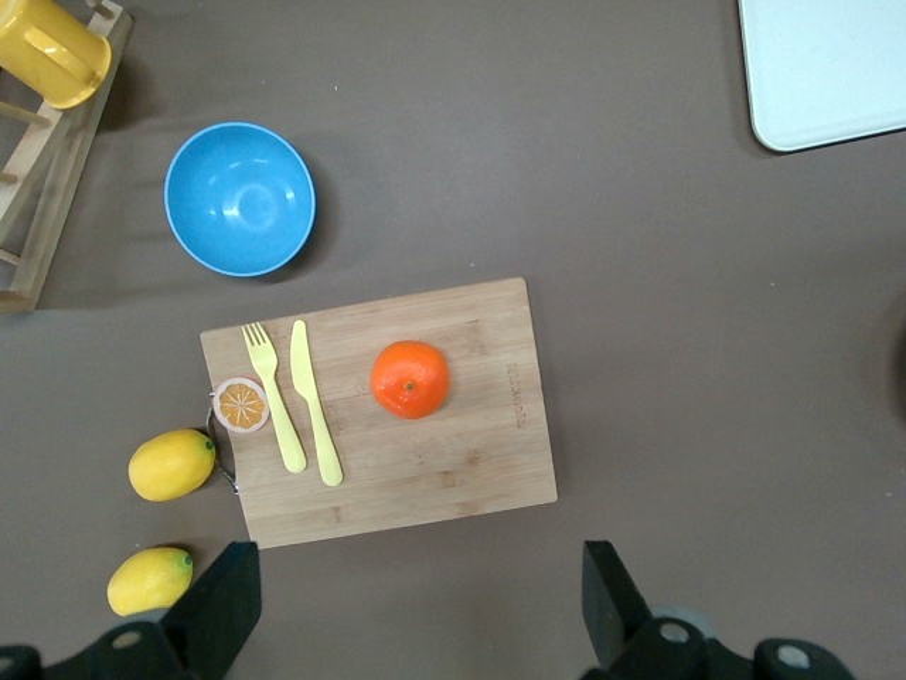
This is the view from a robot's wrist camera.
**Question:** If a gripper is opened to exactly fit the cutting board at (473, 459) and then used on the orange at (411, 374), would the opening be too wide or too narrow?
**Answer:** too wide

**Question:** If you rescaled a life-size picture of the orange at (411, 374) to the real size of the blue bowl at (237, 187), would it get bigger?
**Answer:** yes

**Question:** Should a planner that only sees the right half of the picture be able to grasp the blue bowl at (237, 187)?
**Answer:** no

